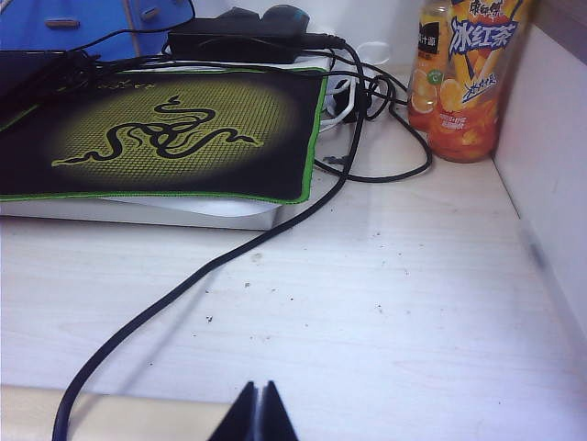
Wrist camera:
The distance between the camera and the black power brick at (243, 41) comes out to 48.8 centimeters.
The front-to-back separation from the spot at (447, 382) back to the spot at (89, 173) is 7.2 centimeters.
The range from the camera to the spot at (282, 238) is 34.2 centimeters.
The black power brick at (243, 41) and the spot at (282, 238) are 27.1 centimeters apart.
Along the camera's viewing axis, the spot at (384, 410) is 22.6 centimeters out.
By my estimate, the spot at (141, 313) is 26.5 centimeters from the camera.
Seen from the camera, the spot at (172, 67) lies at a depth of 48.6 centimeters.
